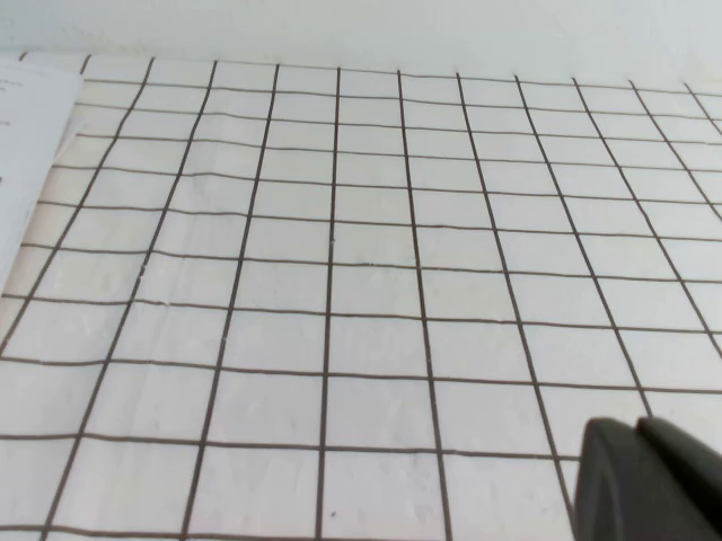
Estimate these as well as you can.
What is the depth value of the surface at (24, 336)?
Around 316 mm.

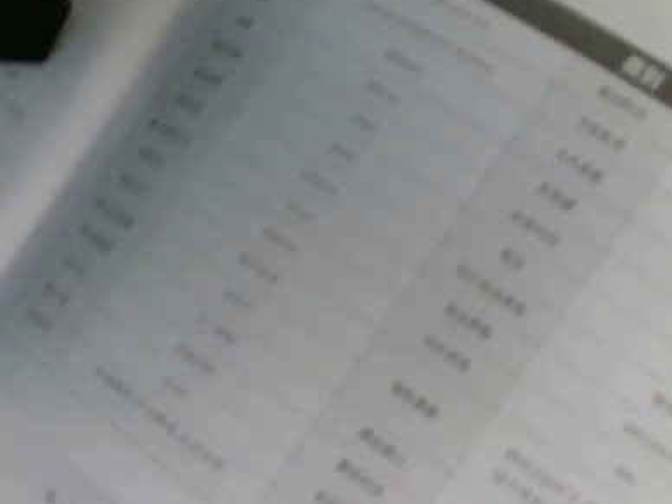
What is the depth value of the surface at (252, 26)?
Around 297 mm.

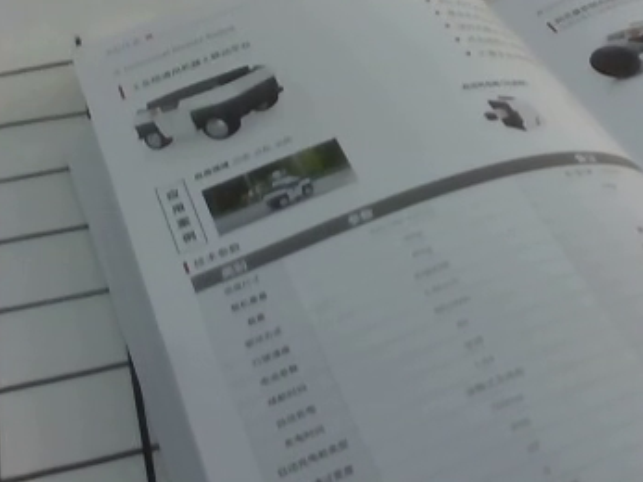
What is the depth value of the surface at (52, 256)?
Around 425 mm.

